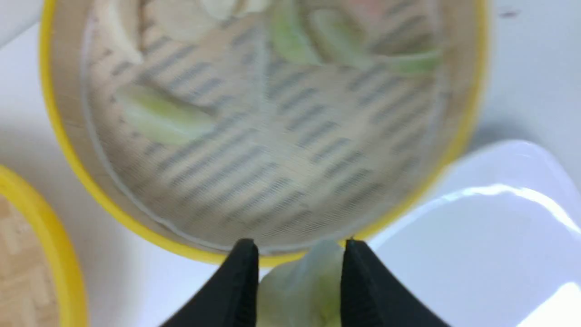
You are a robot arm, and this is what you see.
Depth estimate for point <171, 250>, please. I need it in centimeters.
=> I'd estimate 23.8 centimeters.
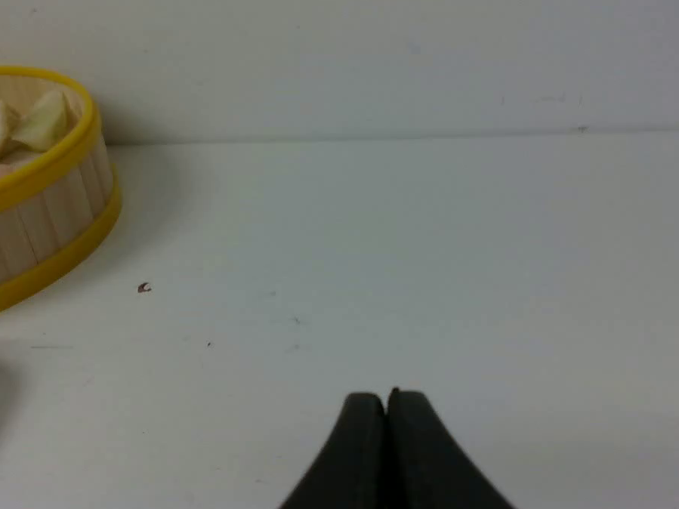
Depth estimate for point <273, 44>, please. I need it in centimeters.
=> I'd estimate 53.5 centimeters.
